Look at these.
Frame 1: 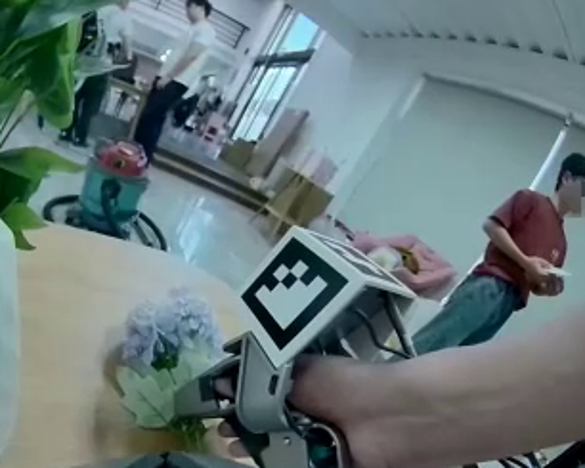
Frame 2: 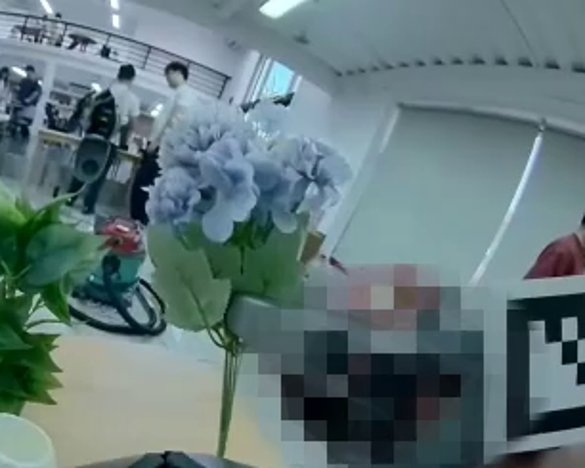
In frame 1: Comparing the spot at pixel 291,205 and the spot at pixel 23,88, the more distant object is the spot at pixel 291,205.
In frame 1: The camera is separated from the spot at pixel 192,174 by 349 centimetres.
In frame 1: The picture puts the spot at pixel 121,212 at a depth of 127 centimetres.
